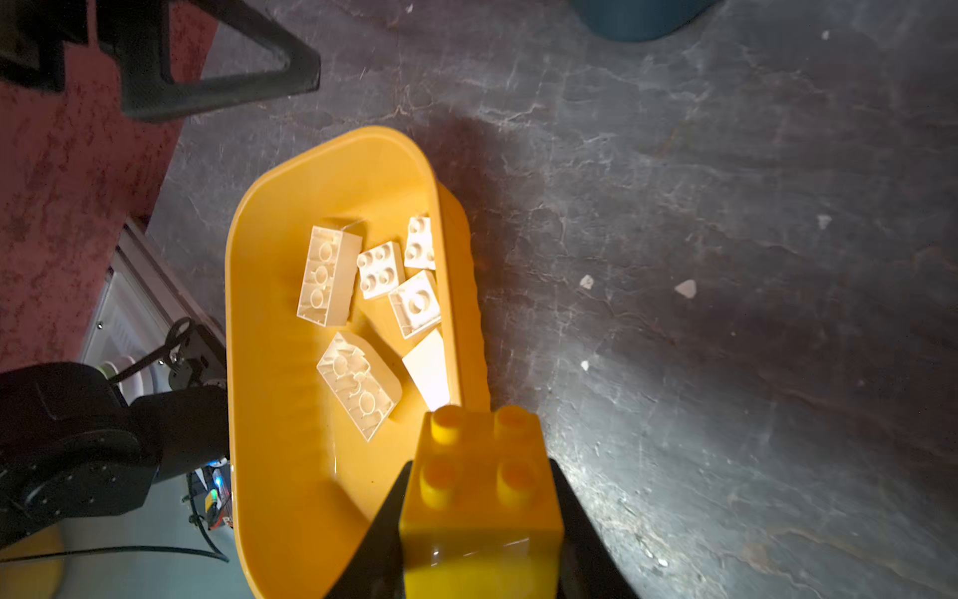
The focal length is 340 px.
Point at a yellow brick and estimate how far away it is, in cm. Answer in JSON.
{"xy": [480, 522], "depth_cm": 6.3}
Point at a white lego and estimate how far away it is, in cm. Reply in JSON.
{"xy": [324, 294], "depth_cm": 24.2}
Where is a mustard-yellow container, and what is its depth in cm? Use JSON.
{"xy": [314, 477], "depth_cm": 24.3}
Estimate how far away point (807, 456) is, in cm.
14.7
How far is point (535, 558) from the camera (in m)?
0.063
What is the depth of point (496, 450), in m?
0.078
